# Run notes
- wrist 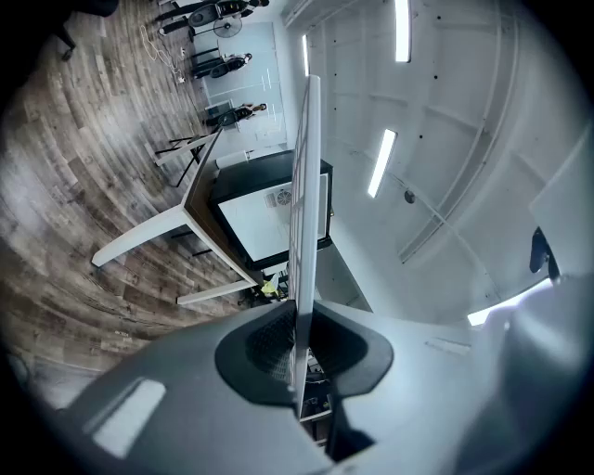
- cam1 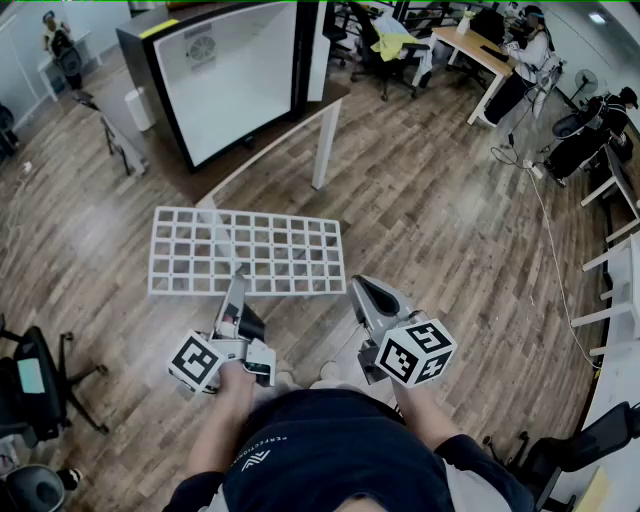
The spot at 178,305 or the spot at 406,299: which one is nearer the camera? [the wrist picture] The spot at 178,305
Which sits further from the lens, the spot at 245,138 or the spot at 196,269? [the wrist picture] The spot at 245,138
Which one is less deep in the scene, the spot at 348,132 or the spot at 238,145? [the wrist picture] The spot at 348,132
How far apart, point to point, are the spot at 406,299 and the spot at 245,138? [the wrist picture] About 569 cm
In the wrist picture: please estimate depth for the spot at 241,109 About 279 cm
